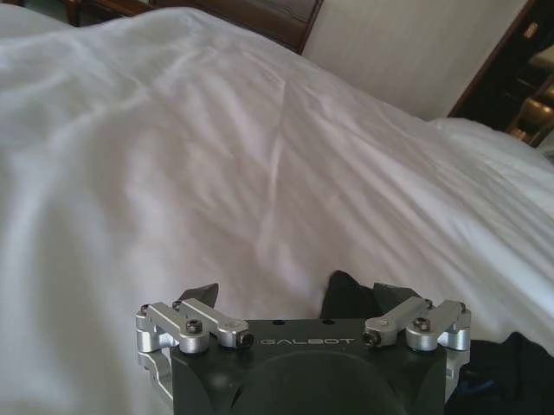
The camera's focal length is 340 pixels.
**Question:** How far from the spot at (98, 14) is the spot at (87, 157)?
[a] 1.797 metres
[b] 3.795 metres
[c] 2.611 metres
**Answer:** c

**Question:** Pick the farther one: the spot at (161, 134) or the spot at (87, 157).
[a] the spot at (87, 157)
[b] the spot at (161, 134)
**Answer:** b

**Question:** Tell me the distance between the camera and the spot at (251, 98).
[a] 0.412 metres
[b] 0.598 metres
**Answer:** b

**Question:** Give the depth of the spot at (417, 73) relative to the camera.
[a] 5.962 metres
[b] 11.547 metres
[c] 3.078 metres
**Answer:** c

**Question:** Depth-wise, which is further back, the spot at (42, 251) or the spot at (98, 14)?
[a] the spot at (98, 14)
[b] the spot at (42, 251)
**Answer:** a

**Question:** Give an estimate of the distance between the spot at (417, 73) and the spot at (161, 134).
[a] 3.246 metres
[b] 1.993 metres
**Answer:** a

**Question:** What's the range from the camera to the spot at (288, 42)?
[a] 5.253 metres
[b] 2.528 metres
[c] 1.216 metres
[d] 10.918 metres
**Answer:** b

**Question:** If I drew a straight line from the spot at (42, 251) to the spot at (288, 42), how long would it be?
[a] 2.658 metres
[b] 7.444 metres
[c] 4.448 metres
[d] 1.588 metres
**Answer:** a

